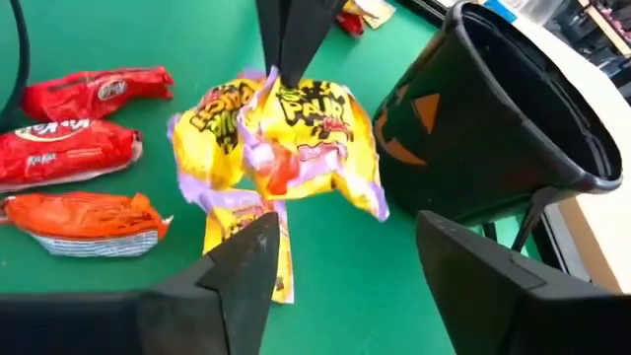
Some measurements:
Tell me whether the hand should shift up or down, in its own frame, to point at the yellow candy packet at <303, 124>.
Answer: up
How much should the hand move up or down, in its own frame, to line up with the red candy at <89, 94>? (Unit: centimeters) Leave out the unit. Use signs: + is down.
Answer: -3.5
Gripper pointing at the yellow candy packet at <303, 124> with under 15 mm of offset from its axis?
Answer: no
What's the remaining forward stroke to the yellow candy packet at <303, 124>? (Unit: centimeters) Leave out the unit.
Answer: 3.1
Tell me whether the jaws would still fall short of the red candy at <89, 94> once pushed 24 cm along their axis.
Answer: no
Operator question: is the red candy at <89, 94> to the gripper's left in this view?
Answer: yes
